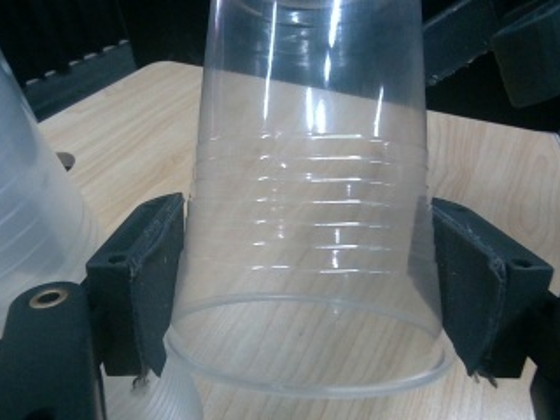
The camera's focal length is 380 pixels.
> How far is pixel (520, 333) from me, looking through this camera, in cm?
Seen from the camera, pixel (520, 333) lies at a depth of 7.4 cm.
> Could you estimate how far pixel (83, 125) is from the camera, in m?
The estimated depth of pixel (83, 125) from the camera is 0.403 m.
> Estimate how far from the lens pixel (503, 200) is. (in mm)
The camera is separated from pixel (503, 200) by 294 mm.
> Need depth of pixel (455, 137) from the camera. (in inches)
The camera is separated from pixel (455, 137) by 14.3 in.
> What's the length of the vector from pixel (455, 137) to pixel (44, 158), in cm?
As the crow flies, pixel (455, 137) to pixel (44, 158) is 35.8 cm.
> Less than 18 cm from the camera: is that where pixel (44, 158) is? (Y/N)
Y
